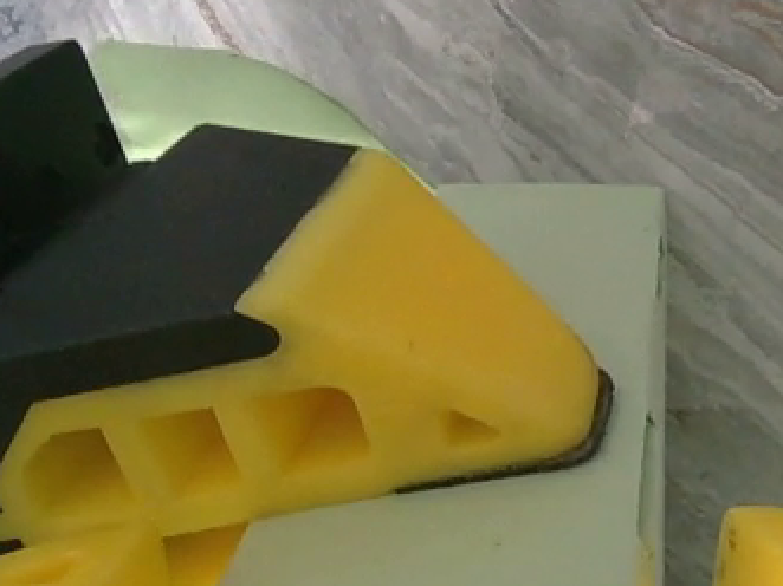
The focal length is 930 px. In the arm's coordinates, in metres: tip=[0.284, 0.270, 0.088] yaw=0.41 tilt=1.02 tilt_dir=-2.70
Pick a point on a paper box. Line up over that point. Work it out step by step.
Paper box: at (476, 561)
Where the gripper would land: (441, 556)
Offset right in the image ≈ 0.006 m
Offset up in the image ≈ 0.004 m
Image right, in the arm's axes = (cos(yaw), sin(yaw)) = (cos(0.41), sin(0.41)) = (0.917, 0.399)
Image up, in the arm's axes = (-sin(yaw), cos(yaw)) = (-0.399, 0.917)
Move = offset right × image right + offset up × image up = 0.006 × (0.917, 0.399) + 0.004 × (-0.399, 0.917) = (0.004, 0.006) m
Target = tip + move = (0.284, 0.270) + (0.004, 0.006) = (0.288, 0.276) m
Distance to move = √(0.004² + 0.006²) = 0.007 m
Lined up before moving (within 0.02 m)? 0.007 < 0.02, so yes
